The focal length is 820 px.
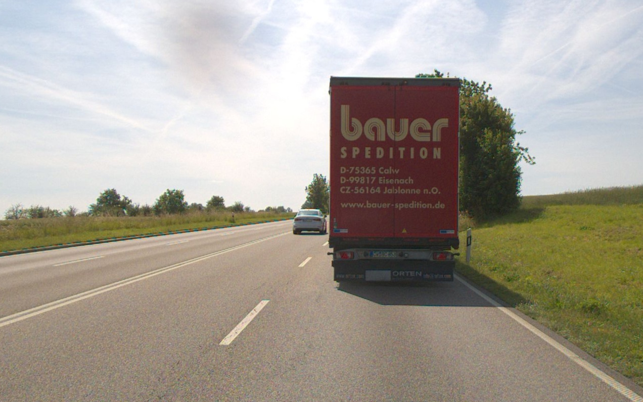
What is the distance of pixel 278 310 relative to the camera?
1206 cm

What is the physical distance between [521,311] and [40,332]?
6.79m

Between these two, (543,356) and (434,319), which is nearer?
(543,356)

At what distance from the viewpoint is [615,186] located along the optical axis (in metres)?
65.4

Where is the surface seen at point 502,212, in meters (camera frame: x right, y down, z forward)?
(9.75, 0.57, 43.75)

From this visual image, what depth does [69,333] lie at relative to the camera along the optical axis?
32.5ft

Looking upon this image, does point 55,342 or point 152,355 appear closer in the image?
point 152,355

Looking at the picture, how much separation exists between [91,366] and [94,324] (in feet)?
9.59

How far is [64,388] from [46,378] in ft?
2.27

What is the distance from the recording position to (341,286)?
52.3 ft

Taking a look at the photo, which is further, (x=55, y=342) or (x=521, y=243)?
(x=521, y=243)

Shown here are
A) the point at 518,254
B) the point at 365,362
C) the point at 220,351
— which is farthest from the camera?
the point at 518,254

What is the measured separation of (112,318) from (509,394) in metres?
6.27

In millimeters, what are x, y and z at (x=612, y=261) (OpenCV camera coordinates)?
(8182, 1611, 22638)

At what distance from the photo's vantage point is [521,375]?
7.50 meters

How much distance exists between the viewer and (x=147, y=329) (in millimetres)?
10294

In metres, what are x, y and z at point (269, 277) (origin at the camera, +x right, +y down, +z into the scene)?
(-1.14, 1.59, 17.84)

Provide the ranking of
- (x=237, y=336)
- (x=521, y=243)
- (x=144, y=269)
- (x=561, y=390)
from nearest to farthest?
(x=561, y=390) < (x=237, y=336) < (x=144, y=269) < (x=521, y=243)

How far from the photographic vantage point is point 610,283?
1728cm

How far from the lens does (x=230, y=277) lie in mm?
17707

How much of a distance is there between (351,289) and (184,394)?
892cm

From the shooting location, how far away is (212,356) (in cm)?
844

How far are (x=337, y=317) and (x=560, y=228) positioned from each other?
25.9m
